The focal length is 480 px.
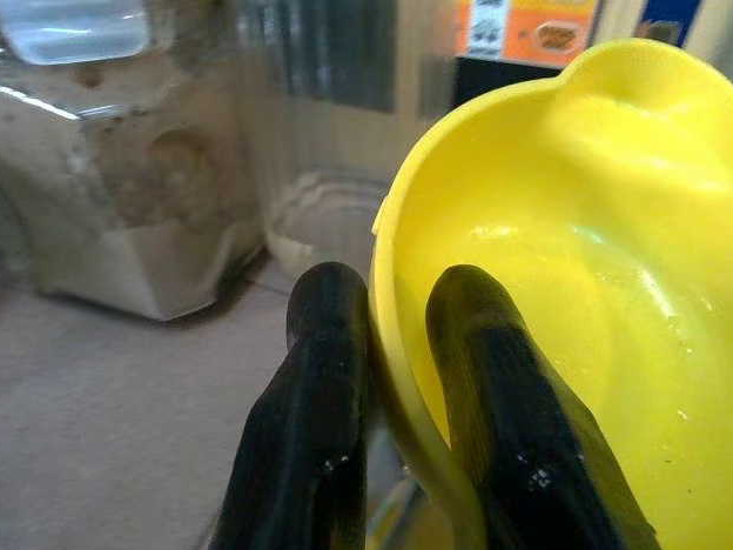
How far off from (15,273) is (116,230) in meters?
0.09

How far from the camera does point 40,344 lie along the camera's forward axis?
219mm

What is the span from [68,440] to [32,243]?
82 mm

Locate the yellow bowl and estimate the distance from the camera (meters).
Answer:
(580, 284), 0.140 meters

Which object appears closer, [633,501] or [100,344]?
[633,501]

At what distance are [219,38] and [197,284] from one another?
0.10m

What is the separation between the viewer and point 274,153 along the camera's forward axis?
0.20 metres

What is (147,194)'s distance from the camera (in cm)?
16.9

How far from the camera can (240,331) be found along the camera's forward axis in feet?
0.72

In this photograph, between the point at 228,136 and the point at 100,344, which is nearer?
the point at 228,136

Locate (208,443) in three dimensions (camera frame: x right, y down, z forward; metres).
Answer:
(-0.060, 0.063, 0.179)

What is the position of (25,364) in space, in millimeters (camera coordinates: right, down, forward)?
(-151, 40, 210)

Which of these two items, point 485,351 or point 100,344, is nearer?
point 485,351

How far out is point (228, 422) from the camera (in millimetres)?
185

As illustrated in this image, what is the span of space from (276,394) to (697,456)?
11.7 cm

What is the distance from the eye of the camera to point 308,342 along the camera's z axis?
6.9 cm

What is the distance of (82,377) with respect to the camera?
0.20m

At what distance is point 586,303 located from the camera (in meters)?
0.14
